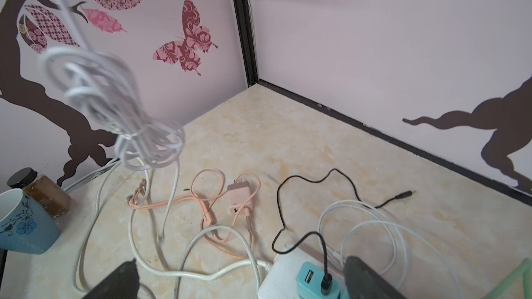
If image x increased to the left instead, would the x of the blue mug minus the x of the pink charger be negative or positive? positive
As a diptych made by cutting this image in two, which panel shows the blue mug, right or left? left
